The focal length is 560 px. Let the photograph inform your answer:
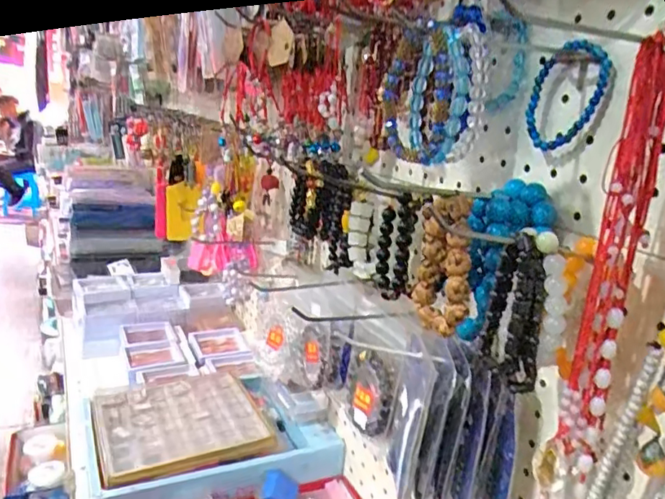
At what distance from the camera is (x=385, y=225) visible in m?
0.463

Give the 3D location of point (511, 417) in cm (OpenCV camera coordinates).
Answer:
(12.9, 12.2, 40.4)

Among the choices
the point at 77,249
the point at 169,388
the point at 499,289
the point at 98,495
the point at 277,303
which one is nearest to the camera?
the point at 499,289

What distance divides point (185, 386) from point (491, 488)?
1.479 feet

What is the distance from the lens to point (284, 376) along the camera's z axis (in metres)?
0.651

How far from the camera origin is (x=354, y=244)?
0.539 m

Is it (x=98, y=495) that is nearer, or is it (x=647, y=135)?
(x=647, y=135)

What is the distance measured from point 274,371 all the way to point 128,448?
181mm

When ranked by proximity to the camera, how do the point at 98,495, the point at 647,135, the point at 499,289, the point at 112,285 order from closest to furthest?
the point at 647,135, the point at 499,289, the point at 98,495, the point at 112,285

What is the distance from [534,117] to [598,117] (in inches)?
1.86

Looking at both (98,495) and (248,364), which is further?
(248,364)

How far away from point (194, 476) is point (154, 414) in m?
0.113

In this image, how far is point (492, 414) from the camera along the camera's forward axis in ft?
1.317

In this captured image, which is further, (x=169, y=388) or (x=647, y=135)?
(x=169, y=388)

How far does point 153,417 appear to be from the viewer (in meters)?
0.675

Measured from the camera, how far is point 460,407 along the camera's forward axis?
0.402 m

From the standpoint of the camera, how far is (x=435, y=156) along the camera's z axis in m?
0.312

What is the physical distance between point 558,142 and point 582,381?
0.156 m

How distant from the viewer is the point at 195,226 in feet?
2.479

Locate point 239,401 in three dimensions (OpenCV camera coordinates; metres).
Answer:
(-0.120, 0.194, 0.715)

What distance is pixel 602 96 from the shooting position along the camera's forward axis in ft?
1.137

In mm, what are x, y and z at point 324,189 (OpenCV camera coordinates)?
(-9, -64, 593)

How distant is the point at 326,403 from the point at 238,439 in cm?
13.2
